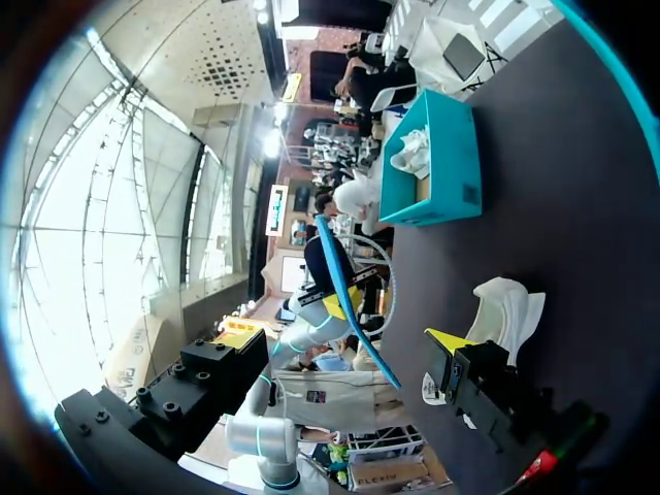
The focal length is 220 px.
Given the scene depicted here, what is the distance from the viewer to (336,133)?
14.257ft

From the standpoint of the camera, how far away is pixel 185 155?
4.123 m

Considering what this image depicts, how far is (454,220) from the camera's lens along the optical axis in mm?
518

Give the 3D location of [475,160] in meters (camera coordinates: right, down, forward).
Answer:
(0.298, -0.213, 0.397)

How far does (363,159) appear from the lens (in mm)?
4572

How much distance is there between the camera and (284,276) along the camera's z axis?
259.44 inches

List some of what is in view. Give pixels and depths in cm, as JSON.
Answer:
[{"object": "insole", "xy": [497, 318], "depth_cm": 25.2}]

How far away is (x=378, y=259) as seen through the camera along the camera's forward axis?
9.352 feet

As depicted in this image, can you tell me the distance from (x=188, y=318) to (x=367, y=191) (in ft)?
17.247

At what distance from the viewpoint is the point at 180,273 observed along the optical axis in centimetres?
454.4

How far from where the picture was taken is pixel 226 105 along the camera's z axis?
4.242 meters

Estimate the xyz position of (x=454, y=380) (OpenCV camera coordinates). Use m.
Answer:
(0.046, 0.053, 0.072)

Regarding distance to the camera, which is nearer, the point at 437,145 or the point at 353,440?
the point at 437,145

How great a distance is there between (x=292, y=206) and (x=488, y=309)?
273.72 inches

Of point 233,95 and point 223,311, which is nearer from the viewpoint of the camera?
point 233,95

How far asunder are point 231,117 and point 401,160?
19.539 ft

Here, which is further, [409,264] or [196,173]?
[196,173]

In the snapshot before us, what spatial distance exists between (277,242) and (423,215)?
22.724 ft
